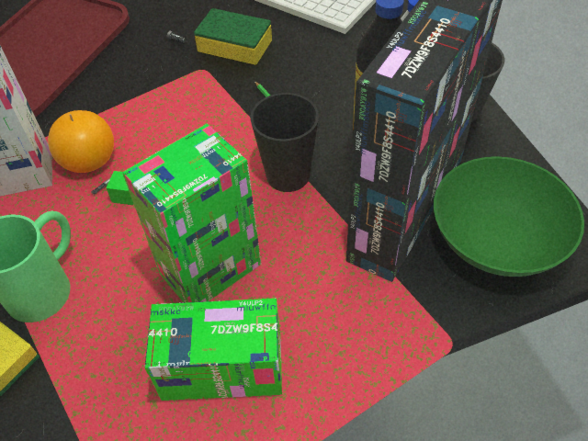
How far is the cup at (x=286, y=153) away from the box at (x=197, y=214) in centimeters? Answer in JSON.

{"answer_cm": 17.5}

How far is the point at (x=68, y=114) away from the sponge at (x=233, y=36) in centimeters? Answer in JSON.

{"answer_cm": 27.7}

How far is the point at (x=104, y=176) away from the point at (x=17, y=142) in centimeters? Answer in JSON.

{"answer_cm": 11.5}

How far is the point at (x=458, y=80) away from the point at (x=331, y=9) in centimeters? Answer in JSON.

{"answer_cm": 46.1}

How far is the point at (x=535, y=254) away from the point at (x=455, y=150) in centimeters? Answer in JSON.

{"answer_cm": 15.0}

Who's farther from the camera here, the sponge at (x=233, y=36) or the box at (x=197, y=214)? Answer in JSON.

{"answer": "sponge"}

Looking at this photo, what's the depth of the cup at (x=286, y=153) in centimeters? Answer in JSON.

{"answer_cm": 74.4}

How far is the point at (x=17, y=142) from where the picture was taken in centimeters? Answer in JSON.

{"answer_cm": 76.4}

